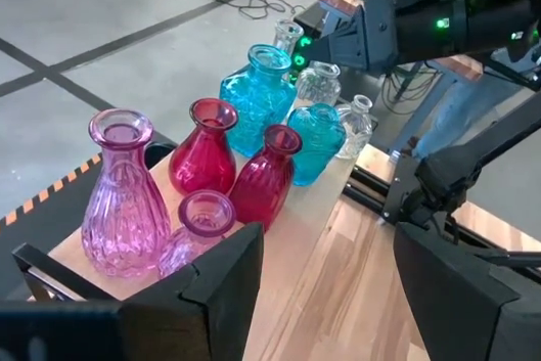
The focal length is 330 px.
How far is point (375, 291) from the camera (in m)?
0.53
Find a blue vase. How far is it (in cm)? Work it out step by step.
Location: (255, 89)
Opposite edges: (229, 76), (283, 120)
Size in pixels = √((283 - 229)² + (120 - 76)²) = 70 px
True size ≈ 7.3 cm
Depth = focal length × true size / size in pixels = 330 × 7.3 / 70 = 34.4 cm
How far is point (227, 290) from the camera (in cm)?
7.0
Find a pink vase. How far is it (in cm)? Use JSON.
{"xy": [125, 226], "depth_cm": 24.4}
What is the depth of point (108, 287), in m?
0.27
